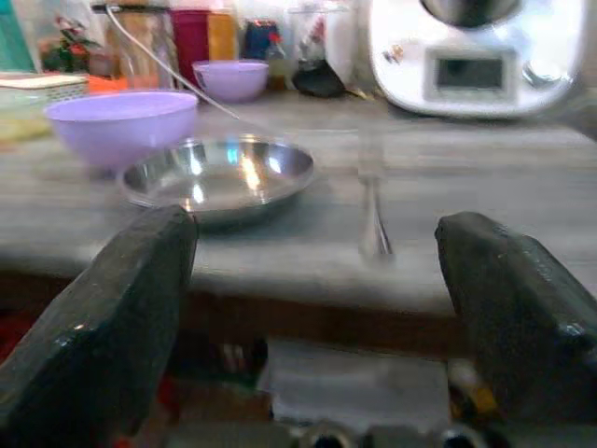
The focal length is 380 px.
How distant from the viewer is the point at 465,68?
0.530 m

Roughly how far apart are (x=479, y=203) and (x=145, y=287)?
293 millimetres

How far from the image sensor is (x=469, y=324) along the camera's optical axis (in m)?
0.087

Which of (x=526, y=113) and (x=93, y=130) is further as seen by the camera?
(x=526, y=113)

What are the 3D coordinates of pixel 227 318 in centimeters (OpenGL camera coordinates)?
(-4.6, -6.5, -24.4)

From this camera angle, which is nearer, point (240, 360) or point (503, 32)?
point (503, 32)

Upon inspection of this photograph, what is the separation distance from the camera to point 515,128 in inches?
20.20

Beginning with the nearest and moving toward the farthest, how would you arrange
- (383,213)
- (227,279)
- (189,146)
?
1. (227,279)
2. (383,213)
3. (189,146)

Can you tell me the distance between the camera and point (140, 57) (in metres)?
0.574

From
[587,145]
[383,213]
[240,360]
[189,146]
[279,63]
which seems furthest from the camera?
[240,360]

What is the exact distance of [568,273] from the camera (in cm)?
6.8

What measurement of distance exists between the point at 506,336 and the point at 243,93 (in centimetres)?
67.5

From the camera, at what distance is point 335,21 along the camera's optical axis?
0.716 meters

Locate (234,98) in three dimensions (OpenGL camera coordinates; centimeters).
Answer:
(-11.5, 21.7, -68.7)

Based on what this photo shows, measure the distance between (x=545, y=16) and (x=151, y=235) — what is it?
650mm

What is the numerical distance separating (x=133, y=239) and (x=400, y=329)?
187 millimetres

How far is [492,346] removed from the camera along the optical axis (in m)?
0.077

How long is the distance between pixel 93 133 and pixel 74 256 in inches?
5.01

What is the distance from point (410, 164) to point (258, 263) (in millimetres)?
221

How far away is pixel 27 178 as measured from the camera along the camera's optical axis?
36.5 cm

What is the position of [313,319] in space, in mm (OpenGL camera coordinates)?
(10, -62, -232)

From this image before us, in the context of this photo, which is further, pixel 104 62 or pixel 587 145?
pixel 104 62

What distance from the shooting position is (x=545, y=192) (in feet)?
1.053
